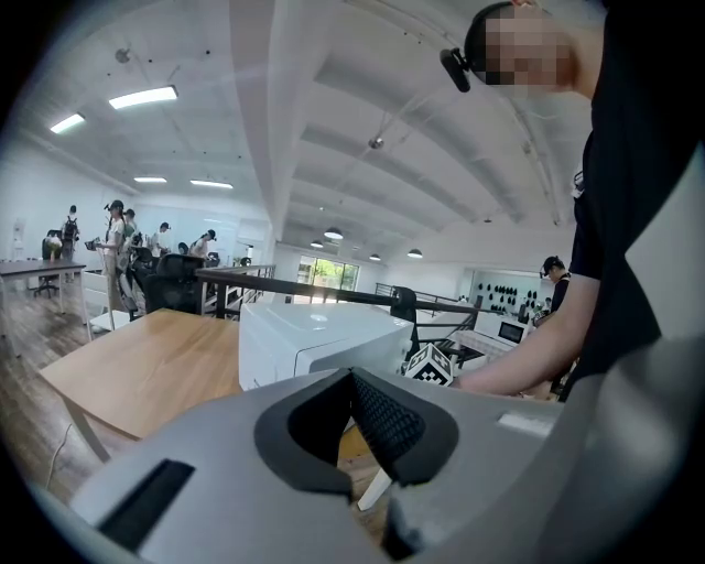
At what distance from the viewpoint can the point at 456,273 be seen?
5.375m

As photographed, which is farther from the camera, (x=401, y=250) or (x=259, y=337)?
(x=401, y=250)

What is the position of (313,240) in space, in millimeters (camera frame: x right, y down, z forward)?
(-1364, -1567, 5736)

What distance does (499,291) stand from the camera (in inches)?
192.16

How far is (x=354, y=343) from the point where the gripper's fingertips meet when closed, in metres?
0.197

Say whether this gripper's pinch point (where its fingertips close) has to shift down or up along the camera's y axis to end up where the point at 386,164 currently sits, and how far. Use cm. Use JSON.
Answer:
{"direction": "up", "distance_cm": 274.2}

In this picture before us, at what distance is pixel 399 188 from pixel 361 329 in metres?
4.842

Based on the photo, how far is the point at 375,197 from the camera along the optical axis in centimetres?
472.4

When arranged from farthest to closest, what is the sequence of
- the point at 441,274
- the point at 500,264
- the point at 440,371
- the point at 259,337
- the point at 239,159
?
the point at 441,274 > the point at 500,264 > the point at 239,159 > the point at 259,337 > the point at 440,371

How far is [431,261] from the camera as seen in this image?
225.41 inches

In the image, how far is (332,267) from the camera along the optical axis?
5842mm

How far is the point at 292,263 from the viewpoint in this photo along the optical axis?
18.555 feet

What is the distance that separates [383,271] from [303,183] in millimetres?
4033

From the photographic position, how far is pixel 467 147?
2.107 m

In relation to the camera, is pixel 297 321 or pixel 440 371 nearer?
pixel 440 371

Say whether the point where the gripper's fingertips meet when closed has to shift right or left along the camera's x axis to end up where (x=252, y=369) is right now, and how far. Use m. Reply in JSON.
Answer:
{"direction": "left", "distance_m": 0.238}

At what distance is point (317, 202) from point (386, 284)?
12.386ft

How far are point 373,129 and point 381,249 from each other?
162.89 inches

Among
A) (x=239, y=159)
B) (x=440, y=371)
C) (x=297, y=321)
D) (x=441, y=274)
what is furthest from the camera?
(x=441, y=274)

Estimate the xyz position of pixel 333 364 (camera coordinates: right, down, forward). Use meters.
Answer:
(-0.029, 0.125, 0.248)

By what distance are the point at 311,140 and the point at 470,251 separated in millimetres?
5497

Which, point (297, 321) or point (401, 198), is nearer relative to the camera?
point (297, 321)

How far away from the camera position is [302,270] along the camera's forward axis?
18.706 feet

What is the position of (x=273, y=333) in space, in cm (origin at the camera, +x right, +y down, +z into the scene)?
(-14.0, 8.7, 27.8)

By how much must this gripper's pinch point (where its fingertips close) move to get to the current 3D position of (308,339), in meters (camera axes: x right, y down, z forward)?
(-0.082, 0.042, 0.167)

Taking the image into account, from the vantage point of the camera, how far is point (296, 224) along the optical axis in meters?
5.727

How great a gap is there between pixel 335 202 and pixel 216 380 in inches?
222.75
